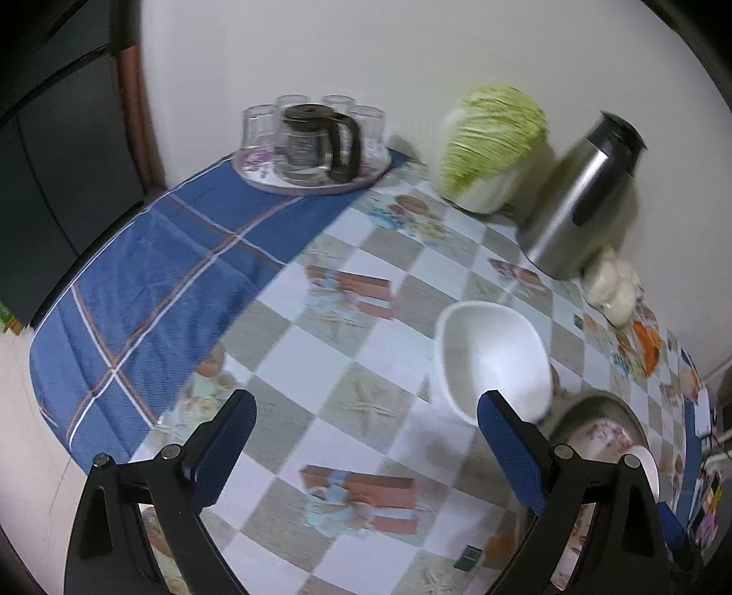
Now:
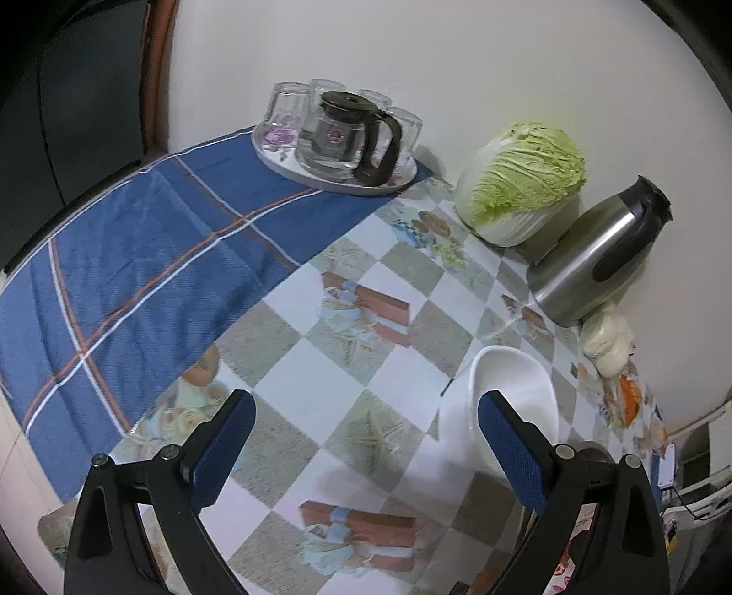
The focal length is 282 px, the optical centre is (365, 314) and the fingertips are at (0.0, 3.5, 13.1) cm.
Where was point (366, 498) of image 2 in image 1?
[362, 460]
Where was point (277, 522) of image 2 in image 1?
[281, 487]
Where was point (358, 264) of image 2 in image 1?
[338, 254]
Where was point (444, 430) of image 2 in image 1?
[434, 392]
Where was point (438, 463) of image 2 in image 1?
[433, 424]
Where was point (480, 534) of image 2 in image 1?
[486, 494]
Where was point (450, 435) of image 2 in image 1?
[442, 397]
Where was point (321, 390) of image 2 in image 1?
[312, 366]
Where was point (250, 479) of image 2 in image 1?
[256, 449]
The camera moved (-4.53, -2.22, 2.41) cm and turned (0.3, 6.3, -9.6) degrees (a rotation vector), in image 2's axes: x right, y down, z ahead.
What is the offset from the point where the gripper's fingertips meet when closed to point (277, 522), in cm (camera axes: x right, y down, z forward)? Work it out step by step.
In image 1: (281, 487)
Lens distortion: significant, but it mostly cancels in the depth
Without the rotation = (281, 487) rotated by (-0.3, -6.3, 9.6) degrees = (216, 477)
Parallax in x = 216 - 277 = -61 px
Pixels from centre = 216 - 365 = -149 px
Depth = (focal length * move right - pixels from centre * move ahead) / parallax = (282 * (-4.53) - (-149) * 2.41) / (-61) = (-1277.46 - (-359.09)) / (-61) = -918.37 / (-61) = 15.1 cm
Right of the camera ~ -6.2 cm
Down from the camera ~ 14.7 cm
Offset = (right, down, depth) - fingertips = (-6.2, 14.7, 15.1) - (0.0, 3.5, 13.1) = (-6.2, 11.2, 2.0) cm
Between the fingers? no
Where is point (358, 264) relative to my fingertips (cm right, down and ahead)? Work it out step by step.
In image 1: (338, 254)
Lens distortion: small
Without the rotation = (338, 254) rotated by (-0.3, -6.3, 9.6) degrees = (317, 248)
Parallax in x = 317 - 358 = -41 px
Pixels from centre = 317 - 365 = -48 px
Depth = (focal length * move right - pixels from centre * move ahead) / parallax = (282 * (-4.53) - (-48) * 2.41) / (-41) = (-1277.46 - (-115.68)) / (-41) = -1161.78 / (-41) = 28.3 cm
Right of the camera = (x - centre x) * depth / focal length = (358 - 365) * 28.3 / 282 = -0.7 cm
Down from the camera = (y - centre y) * depth / focal length = (264 - 314) * 28.3 / 282 = -5.0 cm
Offset = (right, down, depth) - fingertips = (-0.7, -5.0, 28.3) - (0.0, 3.5, 13.1) = (-0.7, -8.5, 15.2) cm
Between the fingers? no
